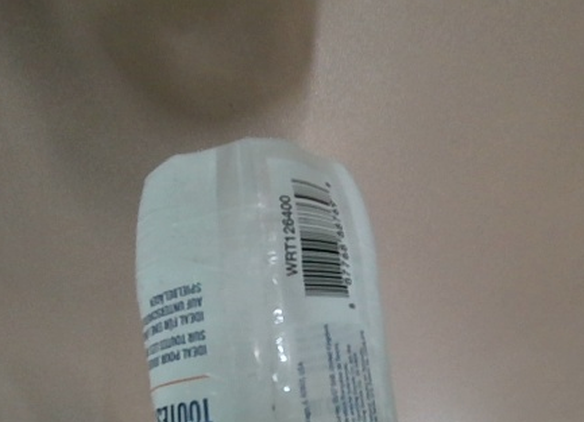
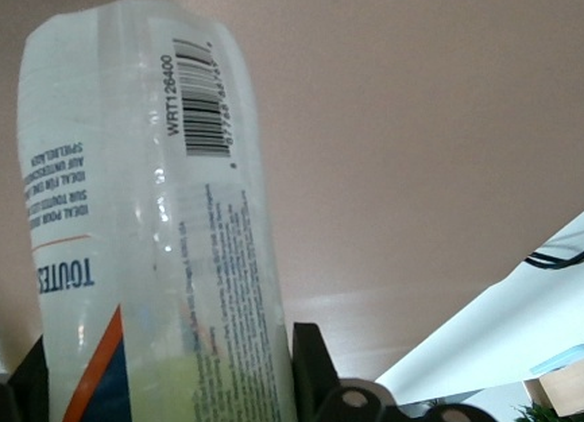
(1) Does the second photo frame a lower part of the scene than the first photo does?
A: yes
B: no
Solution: A: yes
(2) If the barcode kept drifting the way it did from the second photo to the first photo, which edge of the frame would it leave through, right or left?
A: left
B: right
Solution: B: right
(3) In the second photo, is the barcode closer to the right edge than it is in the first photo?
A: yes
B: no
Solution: B: no
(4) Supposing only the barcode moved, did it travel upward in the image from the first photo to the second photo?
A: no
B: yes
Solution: B: yes
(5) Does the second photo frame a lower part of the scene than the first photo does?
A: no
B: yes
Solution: B: yes
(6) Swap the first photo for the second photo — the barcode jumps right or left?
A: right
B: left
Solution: B: left
